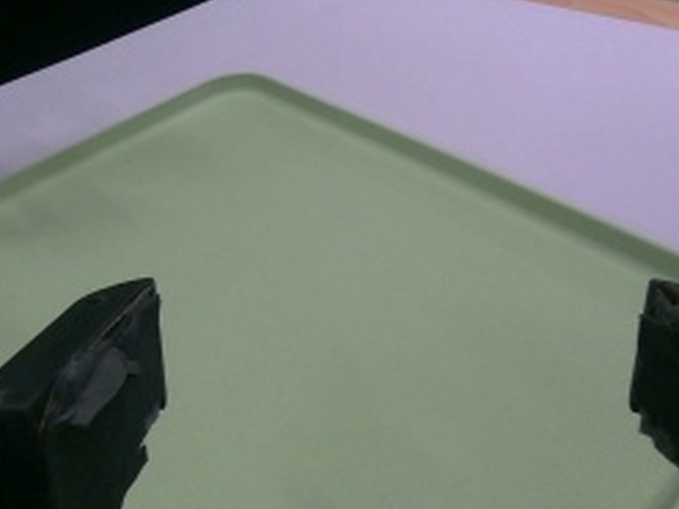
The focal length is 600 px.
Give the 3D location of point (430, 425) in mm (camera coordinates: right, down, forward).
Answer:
(33, 62, 213)

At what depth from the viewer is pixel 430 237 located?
288 mm

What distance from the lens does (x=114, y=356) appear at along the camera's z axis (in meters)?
0.079

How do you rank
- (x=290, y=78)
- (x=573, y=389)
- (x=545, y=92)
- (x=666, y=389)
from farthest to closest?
(x=290, y=78) > (x=545, y=92) > (x=573, y=389) > (x=666, y=389)

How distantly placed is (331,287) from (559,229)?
0.357 ft

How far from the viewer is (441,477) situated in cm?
19.7

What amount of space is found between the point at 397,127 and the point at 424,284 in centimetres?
14.1

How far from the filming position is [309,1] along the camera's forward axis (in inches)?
22.17

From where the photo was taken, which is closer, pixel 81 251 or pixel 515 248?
pixel 515 248

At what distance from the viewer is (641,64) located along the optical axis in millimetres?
387

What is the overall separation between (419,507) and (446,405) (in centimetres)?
4.0

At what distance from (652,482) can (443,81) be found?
0.295m

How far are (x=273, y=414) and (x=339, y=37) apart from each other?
0.353 metres

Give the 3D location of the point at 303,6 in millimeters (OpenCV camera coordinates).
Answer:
(-32, -225, 553)

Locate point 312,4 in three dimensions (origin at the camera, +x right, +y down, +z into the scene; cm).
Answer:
(-2.5, -22.8, 55.4)

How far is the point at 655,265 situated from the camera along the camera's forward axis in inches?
9.75

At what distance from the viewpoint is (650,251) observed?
0.248 meters

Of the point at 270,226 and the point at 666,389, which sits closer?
the point at 666,389

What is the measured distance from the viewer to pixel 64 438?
0.066 metres

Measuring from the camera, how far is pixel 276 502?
20.0 cm

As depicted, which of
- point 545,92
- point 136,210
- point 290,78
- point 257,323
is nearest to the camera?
point 257,323

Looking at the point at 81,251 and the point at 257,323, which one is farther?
the point at 81,251
